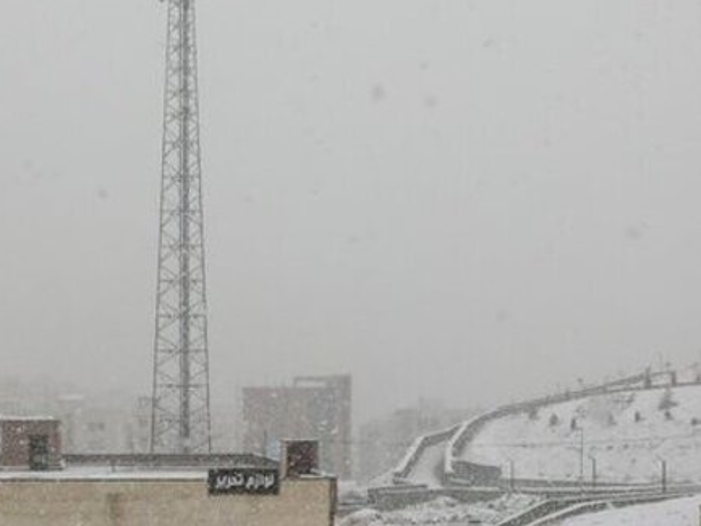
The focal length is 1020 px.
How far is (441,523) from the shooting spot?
5322 centimetres

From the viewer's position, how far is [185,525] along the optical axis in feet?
107

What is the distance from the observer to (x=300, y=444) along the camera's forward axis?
115 feet

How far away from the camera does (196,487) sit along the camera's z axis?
109 feet

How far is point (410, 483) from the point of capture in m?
73.2

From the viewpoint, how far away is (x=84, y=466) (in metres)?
39.8

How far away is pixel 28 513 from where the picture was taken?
1234 inches

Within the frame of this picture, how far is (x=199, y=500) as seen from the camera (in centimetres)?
3306

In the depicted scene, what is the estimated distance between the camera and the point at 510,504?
59.5 meters
